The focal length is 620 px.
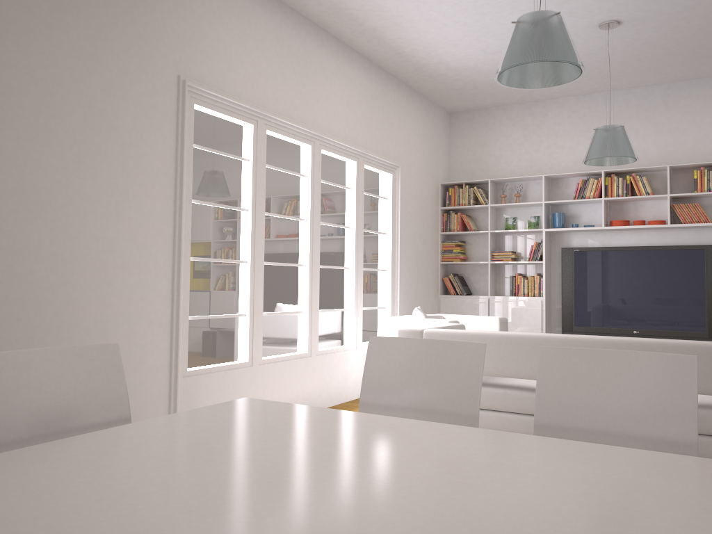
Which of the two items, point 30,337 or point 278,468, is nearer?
point 278,468

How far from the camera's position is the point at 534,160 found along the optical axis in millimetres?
7835

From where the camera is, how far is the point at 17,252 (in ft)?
10.4

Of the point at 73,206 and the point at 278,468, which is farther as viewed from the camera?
the point at 73,206

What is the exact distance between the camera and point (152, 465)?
4.48ft

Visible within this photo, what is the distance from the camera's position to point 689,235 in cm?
683

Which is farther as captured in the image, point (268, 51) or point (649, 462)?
point (268, 51)

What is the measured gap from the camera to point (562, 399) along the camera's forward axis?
2.02 meters

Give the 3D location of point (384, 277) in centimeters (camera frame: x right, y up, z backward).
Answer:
(31, -26, -679)

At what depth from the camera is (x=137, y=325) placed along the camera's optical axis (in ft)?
12.6

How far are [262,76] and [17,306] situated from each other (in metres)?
2.64

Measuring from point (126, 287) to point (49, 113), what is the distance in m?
1.08

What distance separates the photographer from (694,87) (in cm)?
696

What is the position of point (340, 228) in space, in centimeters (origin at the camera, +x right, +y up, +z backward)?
(-15, 25, -601)

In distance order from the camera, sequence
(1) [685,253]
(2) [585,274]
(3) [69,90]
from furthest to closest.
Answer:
(2) [585,274], (1) [685,253], (3) [69,90]

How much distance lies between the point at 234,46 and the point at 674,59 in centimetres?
457

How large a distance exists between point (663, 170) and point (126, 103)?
5.81 meters

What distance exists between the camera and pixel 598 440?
1.94 m

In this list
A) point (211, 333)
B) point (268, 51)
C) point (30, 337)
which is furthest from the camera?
point (268, 51)

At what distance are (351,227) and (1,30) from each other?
364 cm

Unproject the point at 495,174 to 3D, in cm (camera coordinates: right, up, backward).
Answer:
(183, 105, -808)

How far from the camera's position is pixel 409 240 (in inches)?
285

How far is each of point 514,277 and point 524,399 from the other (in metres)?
4.12
